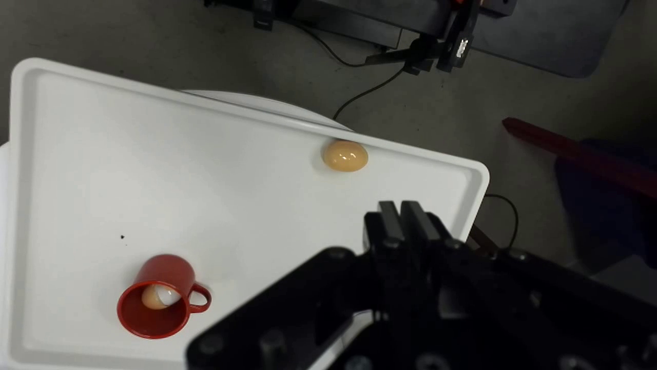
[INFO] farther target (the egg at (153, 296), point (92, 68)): point (92, 68)
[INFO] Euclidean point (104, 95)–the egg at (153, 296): 294 millimetres
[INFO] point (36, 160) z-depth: 514 millimetres
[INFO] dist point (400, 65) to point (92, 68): 1040 millimetres
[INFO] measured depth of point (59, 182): 528 millimetres
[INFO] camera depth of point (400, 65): 1364 millimetres
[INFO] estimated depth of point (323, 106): 1368 millimetres
